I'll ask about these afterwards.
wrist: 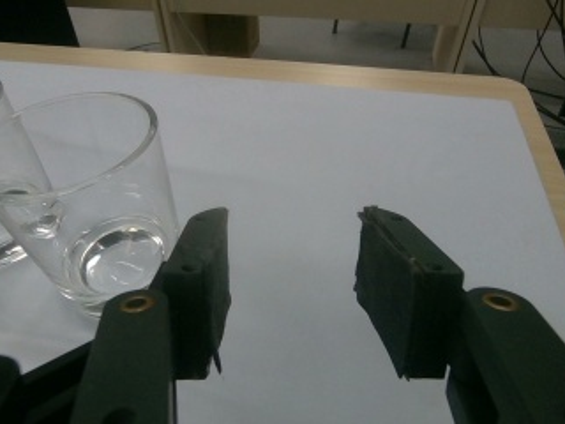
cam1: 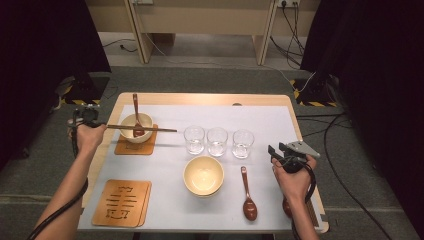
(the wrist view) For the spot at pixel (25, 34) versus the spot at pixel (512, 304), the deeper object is the spot at pixel (25, 34).
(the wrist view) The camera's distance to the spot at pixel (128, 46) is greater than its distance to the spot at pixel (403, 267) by 209.7cm.
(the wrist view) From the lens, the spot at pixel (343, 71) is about 41.9cm away.
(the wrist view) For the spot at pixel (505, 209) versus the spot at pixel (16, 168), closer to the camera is the spot at pixel (16, 168).
